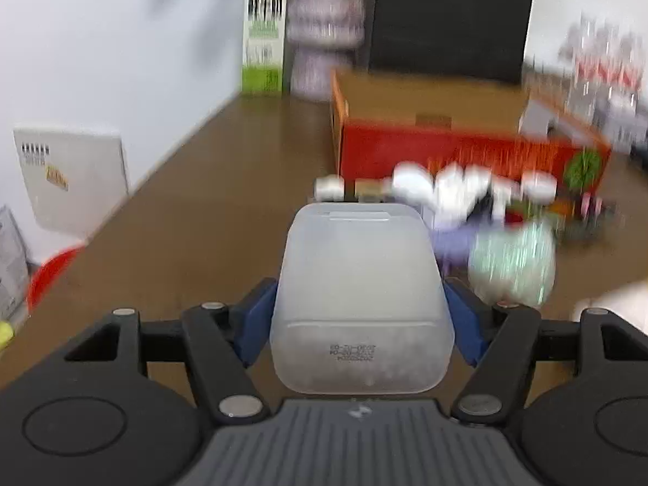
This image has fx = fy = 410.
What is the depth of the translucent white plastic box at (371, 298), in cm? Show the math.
Physical size ≈ 5.4 cm
Opposite edges: (276, 298), (445, 298)
Size in the image = 445 − 276 = 169 px
Depth = focal length × physical size ÷ size in the image = 410 × 5.4 ÷ 169 = 13.1 cm
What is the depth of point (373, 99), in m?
0.570
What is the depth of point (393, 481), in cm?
4.2
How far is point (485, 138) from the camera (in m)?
0.386
